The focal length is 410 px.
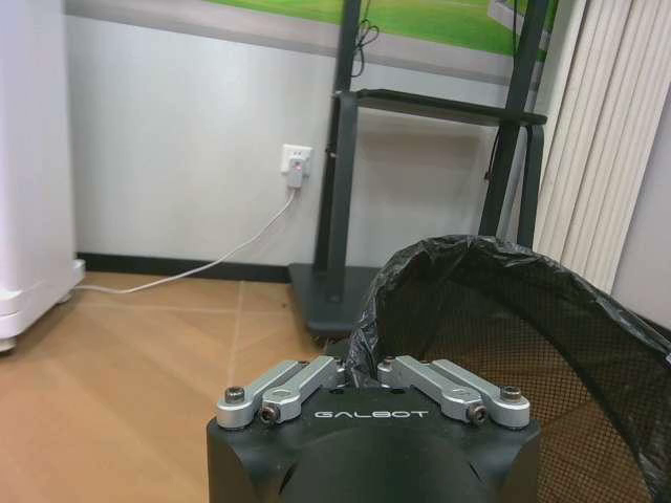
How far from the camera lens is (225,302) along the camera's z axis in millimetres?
1146

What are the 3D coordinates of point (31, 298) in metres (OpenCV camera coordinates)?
(-0.586, 0.077, 0.780)

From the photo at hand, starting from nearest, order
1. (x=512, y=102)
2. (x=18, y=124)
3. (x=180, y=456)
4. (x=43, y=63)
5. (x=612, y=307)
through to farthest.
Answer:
(x=612, y=307) → (x=180, y=456) → (x=18, y=124) → (x=43, y=63) → (x=512, y=102)

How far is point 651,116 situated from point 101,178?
162.6cm

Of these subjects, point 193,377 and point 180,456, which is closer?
point 180,456

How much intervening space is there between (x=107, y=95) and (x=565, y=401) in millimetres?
1254

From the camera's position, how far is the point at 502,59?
4.116 ft

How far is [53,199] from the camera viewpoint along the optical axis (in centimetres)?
84.5

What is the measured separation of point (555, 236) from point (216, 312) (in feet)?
3.41

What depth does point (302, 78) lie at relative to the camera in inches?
46.24

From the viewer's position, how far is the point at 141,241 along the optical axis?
123.0 centimetres

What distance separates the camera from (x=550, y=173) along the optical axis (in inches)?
48.40

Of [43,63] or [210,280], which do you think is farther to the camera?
[210,280]

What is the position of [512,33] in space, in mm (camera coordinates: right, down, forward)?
(521, -677, 1231)

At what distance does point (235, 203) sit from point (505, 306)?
1.08m

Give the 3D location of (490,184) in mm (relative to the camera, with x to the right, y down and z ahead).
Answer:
(464, -223, 1262)

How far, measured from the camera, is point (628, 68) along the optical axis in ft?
3.86

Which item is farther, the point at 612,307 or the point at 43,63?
the point at 43,63

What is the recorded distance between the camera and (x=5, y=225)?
27.09 inches

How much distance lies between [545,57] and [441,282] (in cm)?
131.6

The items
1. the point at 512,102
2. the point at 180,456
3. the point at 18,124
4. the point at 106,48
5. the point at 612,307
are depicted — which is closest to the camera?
the point at 612,307

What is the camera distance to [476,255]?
0.821 ft

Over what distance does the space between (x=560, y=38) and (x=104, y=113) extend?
1.29 m
